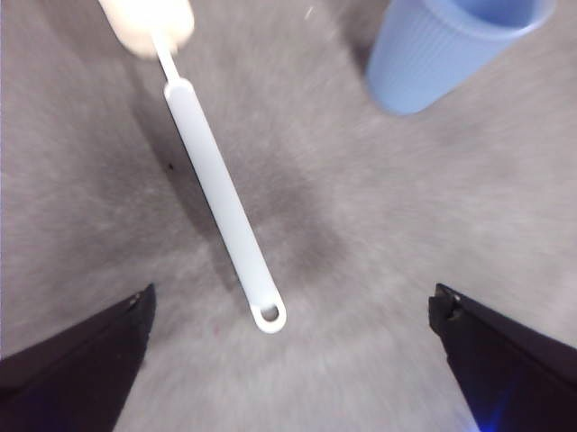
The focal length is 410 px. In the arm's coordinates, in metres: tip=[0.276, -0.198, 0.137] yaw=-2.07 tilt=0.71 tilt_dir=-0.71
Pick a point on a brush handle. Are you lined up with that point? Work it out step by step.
Brush handle: at (220, 202)
Going straight down, the gripper lands at: (259, 327)
Error right in the image ≈ -0.028 m
Error up in the image ≈ 0.072 m
Image right, in the arm's axes = (cos(yaw), sin(yaw)) = (cos(-2.07), sin(-2.07)) = (-0.479, -0.878)
Image up, in the arm's axes = (-sin(yaw), cos(yaw)) = (0.878, -0.479)
Move = error right * image right + error up * image up = -0.028 * (-0.479, -0.878) + 0.072 * (0.878, -0.479) = (0.077, -0.010) m
New position = tip + move = (0.276, -0.198) + (0.077, -0.010) = (0.353, -0.208) m
Distance to move = sqrt(0.077^2 + (-0.010)^2) = 0.078 m
Lined up (within 0.02 m)? 0.078 >= 0.02, so no
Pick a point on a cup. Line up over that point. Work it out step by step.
Cup: at (443, 45)
Going straight down, the gripper lands at: (259, 327)
Error right in the image ≈ 0.093 m
Error up in the image ≈ 0.149 m
Image right, in the arm's axes = (cos(yaw), sin(yaw)) = (cos(-2.07), sin(-2.07)) = (-0.479, -0.878)
Image up, in the arm's axes = (-sin(yaw), cos(yaw)) = (0.878, -0.479)
Move = error right * image right + error up * image up = 0.093 * (-0.479, -0.878) + 0.149 * (0.878, -0.479) = (0.086, -0.153) m
New position = tip + move = (0.276, -0.198) + (0.086, -0.153) = (0.362, -0.351) m
Distance to move = sqrt(0.086^2 + (-0.153)^2) = 0.176 m
Already lined up (within 0.02 m)? 0.176 >= 0.02, so no
